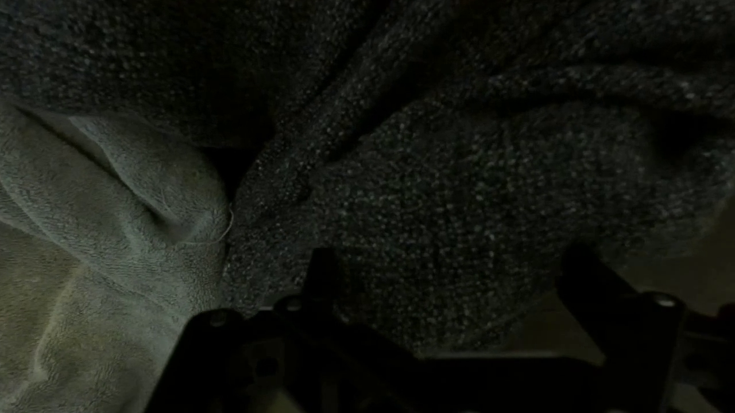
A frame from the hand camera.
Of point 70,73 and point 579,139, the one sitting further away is point 70,73.
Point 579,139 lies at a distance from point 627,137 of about 2 centimeters.
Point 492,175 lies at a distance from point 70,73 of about 18 centimeters.
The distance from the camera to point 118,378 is 31 centimeters.
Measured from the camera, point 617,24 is 15 centimeters away.
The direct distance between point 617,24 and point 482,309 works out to 11 centimeters.
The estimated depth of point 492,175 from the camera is 14 centimeters.
